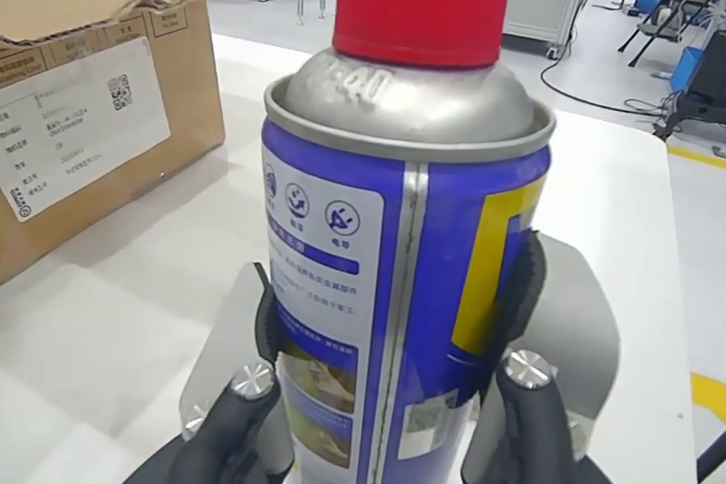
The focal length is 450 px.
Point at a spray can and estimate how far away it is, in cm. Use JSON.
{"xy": [403, 167], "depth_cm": 7.8}
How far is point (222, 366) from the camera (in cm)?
9.1
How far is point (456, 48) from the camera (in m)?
0.080
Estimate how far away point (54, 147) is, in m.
0.261
